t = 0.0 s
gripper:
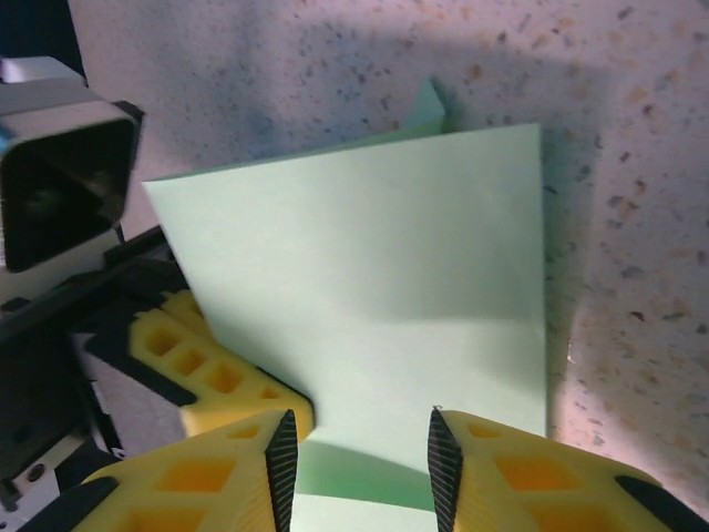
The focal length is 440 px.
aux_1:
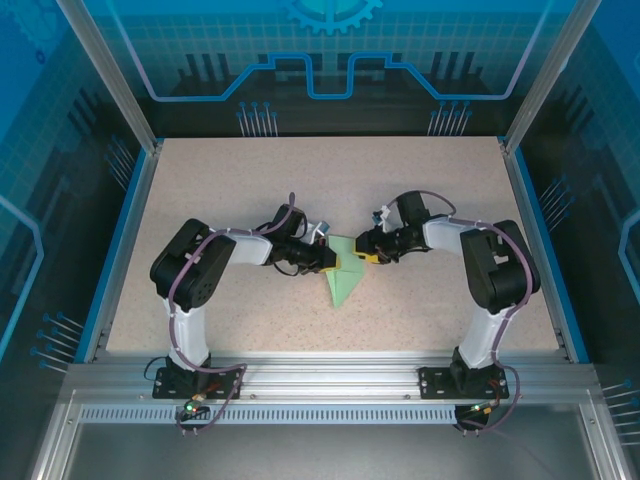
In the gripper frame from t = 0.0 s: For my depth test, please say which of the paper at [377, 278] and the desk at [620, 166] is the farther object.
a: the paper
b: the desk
a: the paper

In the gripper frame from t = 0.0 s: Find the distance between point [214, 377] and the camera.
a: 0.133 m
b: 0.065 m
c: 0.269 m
a: 0.133 m

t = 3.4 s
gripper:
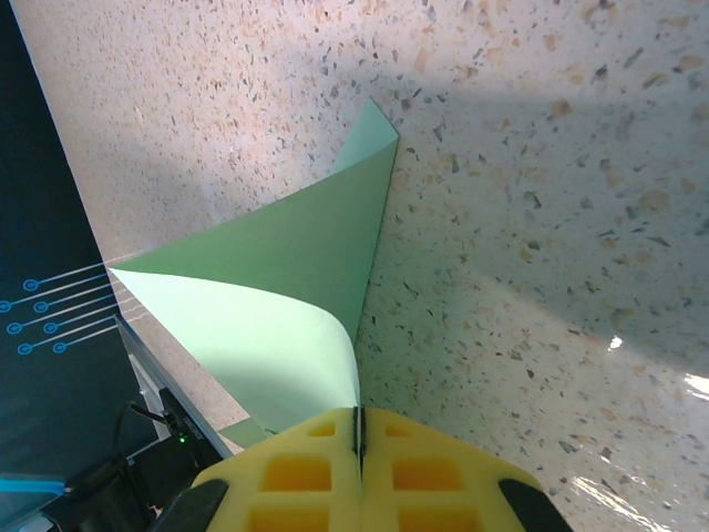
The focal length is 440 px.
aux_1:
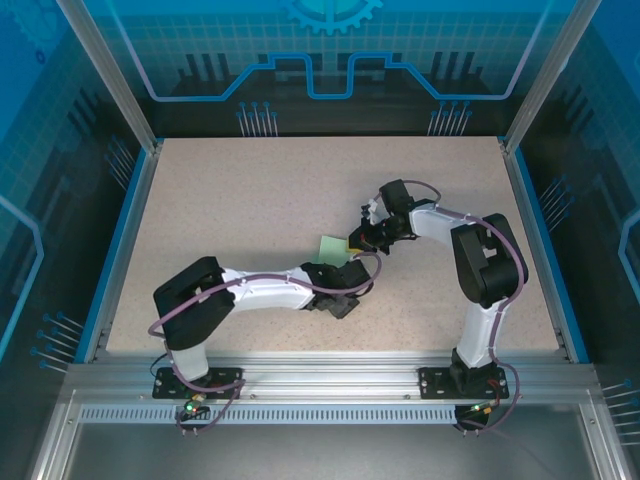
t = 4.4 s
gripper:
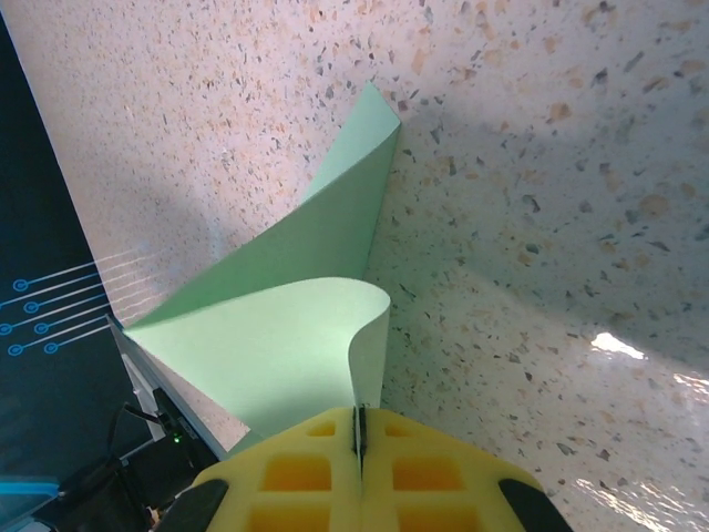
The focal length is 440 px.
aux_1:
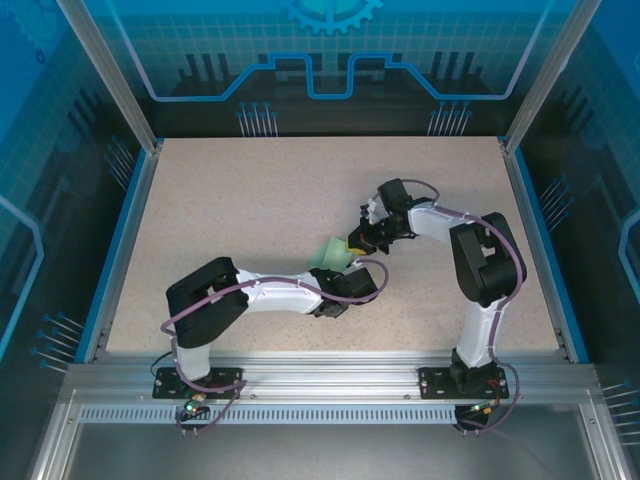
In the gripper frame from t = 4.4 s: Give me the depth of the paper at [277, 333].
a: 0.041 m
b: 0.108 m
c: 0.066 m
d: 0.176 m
b: 0.108 m

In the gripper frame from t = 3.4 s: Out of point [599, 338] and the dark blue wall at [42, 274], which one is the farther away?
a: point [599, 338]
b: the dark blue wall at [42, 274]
b: the dark blue wall at [42, 274]

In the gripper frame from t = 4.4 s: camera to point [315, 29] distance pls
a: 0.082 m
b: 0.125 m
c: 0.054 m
b: 0.125 m

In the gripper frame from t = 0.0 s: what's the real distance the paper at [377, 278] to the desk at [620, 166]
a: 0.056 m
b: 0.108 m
a: 0.056 m

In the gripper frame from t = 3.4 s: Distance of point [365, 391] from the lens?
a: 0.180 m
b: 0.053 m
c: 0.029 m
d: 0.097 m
a: 0.180 m

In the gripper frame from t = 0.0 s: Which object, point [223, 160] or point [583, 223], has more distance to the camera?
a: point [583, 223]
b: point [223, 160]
b: point [223, 160]

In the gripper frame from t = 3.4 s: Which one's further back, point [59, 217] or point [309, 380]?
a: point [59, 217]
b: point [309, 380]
a: point [59, 217]

